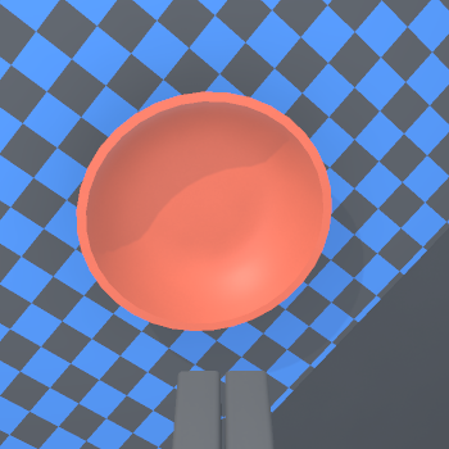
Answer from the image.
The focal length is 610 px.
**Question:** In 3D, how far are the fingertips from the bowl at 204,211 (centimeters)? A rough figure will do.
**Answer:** 12 centimeters

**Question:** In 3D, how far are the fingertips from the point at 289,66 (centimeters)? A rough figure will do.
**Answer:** 13 centimeters

